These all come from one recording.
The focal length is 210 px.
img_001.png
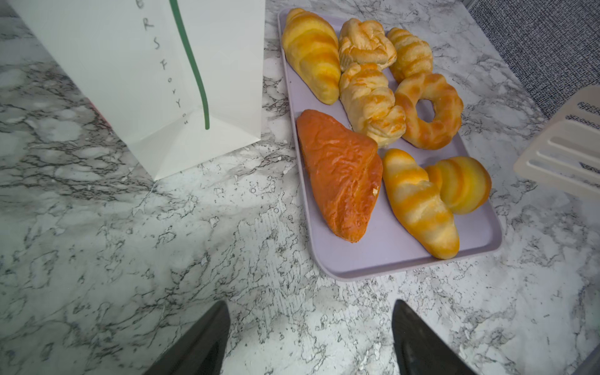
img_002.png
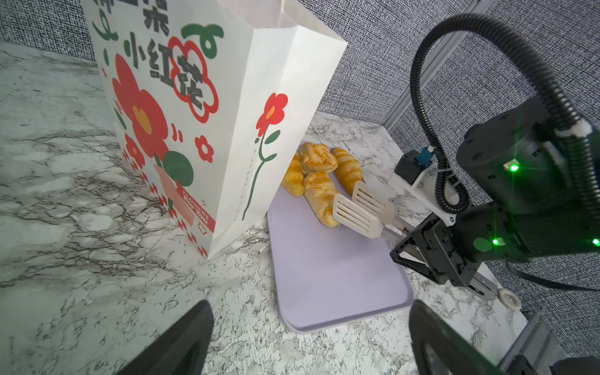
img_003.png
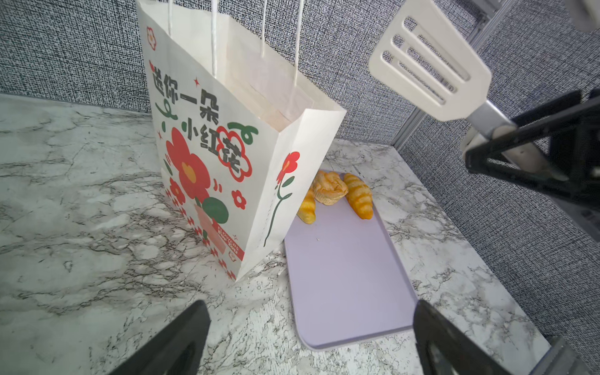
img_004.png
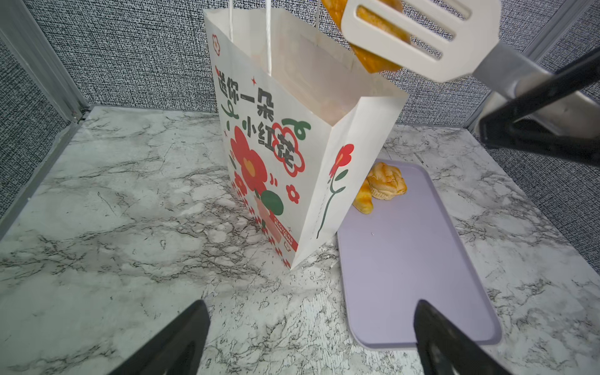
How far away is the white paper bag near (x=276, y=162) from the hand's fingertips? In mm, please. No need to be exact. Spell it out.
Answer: one hundred sixty millimetres
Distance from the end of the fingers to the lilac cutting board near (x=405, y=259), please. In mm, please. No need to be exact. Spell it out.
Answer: three hundred sixty-one millimetres
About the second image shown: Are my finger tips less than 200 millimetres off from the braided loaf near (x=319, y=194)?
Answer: no
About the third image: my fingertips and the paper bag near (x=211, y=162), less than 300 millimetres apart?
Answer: yes
